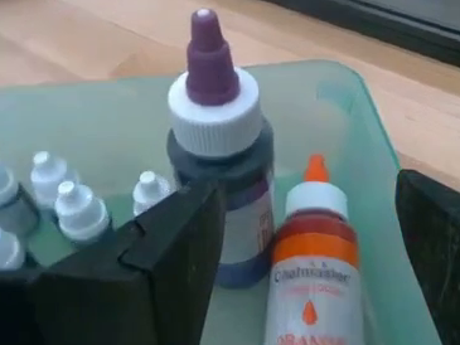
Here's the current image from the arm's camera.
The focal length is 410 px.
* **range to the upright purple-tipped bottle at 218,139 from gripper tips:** 3.2 cm.
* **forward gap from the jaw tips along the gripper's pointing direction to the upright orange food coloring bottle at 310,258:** 2.2 cm.
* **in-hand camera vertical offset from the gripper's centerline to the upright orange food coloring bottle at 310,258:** Down: 3.8 cm.
